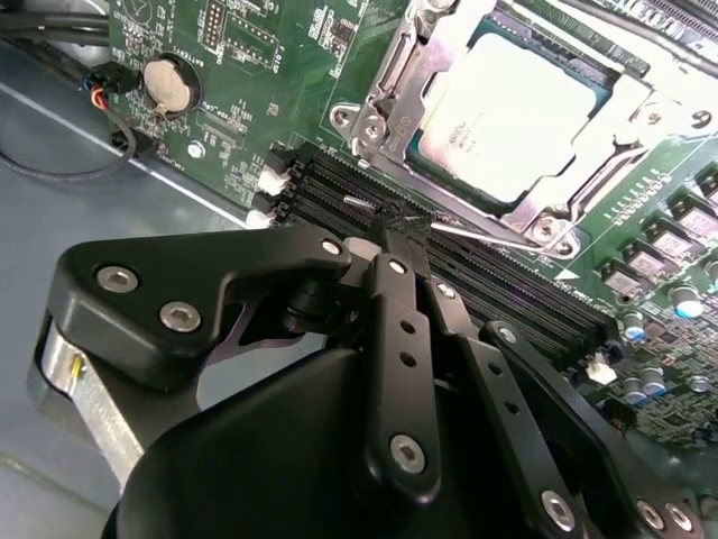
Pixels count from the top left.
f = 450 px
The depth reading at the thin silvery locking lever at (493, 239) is 16.9 centimeters.
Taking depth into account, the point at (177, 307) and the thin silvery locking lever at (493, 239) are 12.7 centimeters apart.
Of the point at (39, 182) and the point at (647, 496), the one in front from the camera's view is the point at (647, 496).
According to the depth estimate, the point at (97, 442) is 7.3 centimeters from the camera.
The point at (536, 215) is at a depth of 15.1 centimeters.
